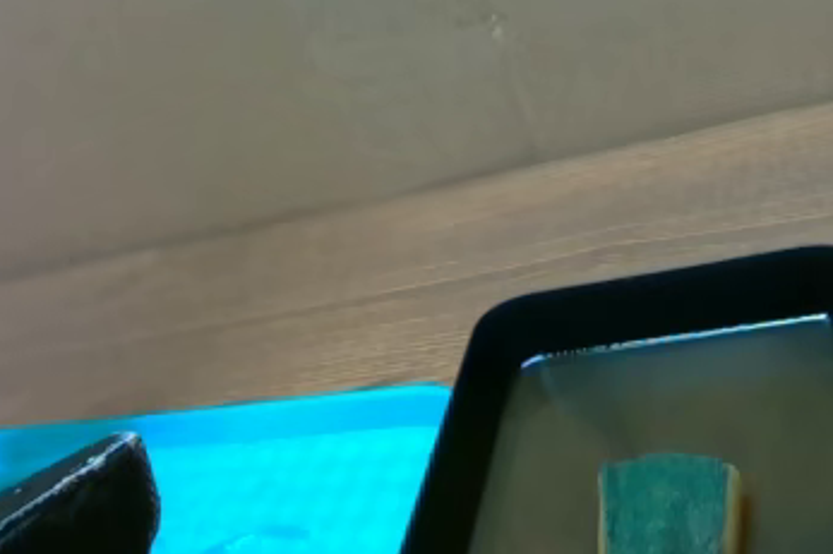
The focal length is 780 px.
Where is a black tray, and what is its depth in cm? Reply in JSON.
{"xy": [805, 281], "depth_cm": 36.4}
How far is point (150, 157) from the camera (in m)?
0.711
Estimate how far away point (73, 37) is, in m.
0.660
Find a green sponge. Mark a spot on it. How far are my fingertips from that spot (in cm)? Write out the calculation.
Where the fingertips would meet: at (522, 477), depth ~ 9.5 cm
Green sponge: at (670, 495), depth ~ 27.3 cm
Ahead = object depth - fingertip depth = 27.3 - 9.5 = 17.8 cm
Right of the fingertips ~ 5.2 cm
Down from the fingertips ~ 7.2 cm
Total distance = sqrt(ahead**2 + right**2 + down**2) = sqrt(17.8**2 + 5.2**2 + 7.2**2) = 19.9 cm
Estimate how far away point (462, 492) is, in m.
0.325
